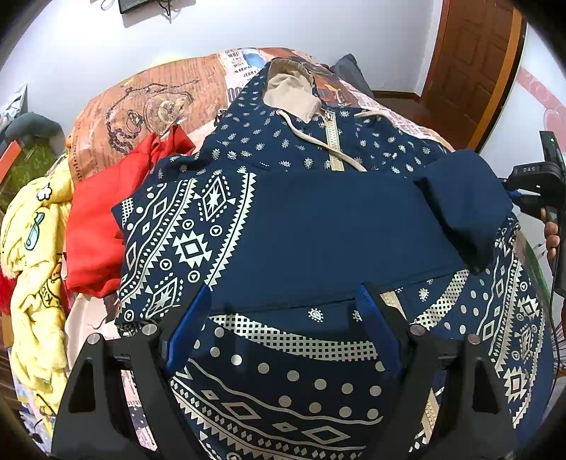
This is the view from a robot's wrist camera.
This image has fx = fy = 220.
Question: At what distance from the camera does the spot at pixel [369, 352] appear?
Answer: It's about 11.4 centimetres away.

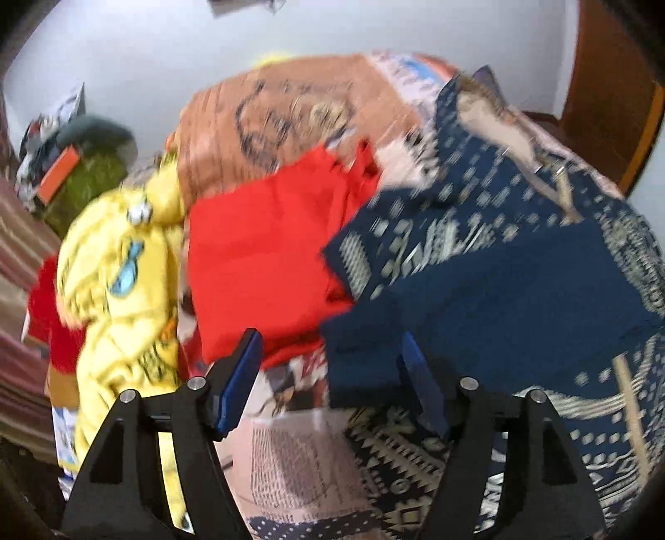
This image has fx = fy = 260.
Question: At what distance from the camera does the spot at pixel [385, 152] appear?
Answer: It's about 30.2 centimetres away.

